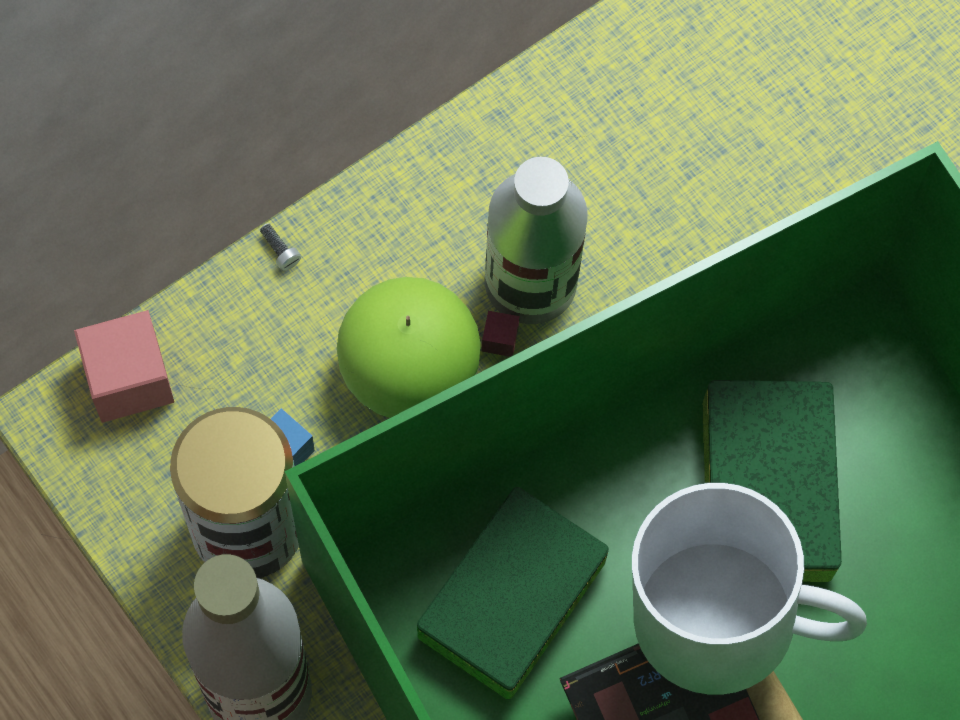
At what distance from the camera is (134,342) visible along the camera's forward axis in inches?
52.49

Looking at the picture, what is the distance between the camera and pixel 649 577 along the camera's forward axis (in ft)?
4.133

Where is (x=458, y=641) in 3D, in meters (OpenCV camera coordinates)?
(-0.012, 0.158, 1.286)

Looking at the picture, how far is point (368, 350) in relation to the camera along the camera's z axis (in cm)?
130.6

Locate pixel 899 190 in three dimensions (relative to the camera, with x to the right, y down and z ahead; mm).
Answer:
(234, -95, 1276)

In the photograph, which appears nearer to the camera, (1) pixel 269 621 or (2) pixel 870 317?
(1) pixel 269 621

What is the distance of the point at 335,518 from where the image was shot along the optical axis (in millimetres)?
1274

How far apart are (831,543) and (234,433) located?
347mm

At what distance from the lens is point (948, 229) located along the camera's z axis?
4.197ft

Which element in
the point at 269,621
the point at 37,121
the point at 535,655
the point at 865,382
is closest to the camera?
the point at 269,621

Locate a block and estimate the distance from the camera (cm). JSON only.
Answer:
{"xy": [124, 366], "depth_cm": 132.8}

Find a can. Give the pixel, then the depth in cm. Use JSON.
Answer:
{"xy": [236, 488], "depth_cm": 122.2}

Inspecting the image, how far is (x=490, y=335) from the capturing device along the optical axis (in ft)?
4.483

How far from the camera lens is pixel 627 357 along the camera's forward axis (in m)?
1.290

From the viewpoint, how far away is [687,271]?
1.220 meters

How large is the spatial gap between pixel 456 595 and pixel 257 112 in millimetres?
763

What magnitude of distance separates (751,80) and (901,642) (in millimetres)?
372

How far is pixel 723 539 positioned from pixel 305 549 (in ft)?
0.760
